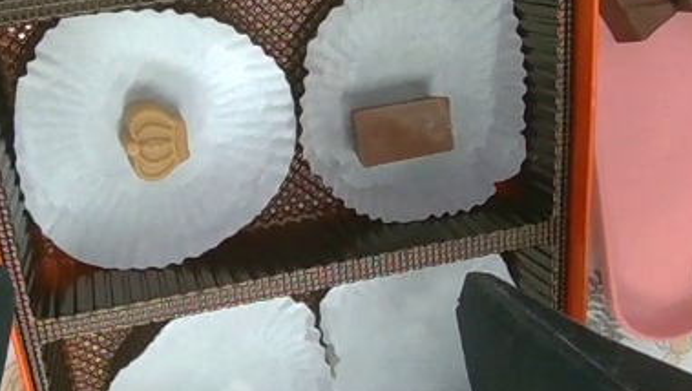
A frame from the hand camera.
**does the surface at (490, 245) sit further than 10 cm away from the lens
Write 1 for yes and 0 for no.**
1

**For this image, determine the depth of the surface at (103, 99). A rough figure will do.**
Estimated at 26 cm.

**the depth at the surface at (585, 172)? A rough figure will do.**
Looks like 28 cm.

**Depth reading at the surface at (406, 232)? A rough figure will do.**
I'd estimate 29 cm.

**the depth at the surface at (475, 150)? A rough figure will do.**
Estimated at 30 cm.

